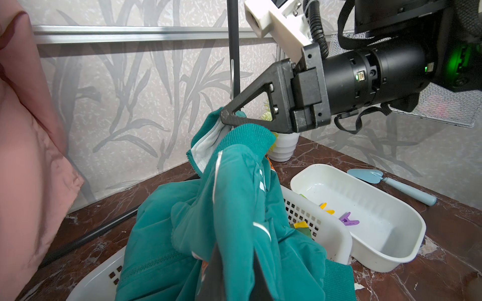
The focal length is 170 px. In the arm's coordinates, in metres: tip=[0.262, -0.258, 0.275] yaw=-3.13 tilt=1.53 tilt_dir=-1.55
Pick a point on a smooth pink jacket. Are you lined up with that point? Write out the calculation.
Smooth pink jacket: at (41, 182)
Where the gripper would land if lowered straight down: below the picture
Offset right in the picture ≈ -0.319 m
Offset up in the picture ≈ 0.151 m
Picture right, in the arm's axes = (cos(yaw), sin(yaw)) = (cos(-3.13), sin(-3.13)) = (-1.000, -0.012)
Picture up, in the arm's axes = (-sin(yaw), cos(yaw)) = (0.012, -1.000)
Move = offset right × picture right + offset up × picture up = -0.319 × (-1.000, -0.012) + 0.151 × (0.012, -1.000) = (0.321, -0.147) m
Target = tip + move = (0.262, -0.258) + (0.321, -0.147) = (0.583, -0.405) m
Distance to move = √(0.321² + (-0.147)²) = 0.353 m
Lined up (within 0.02 m)? 0.353 ≥ 0.02, so no
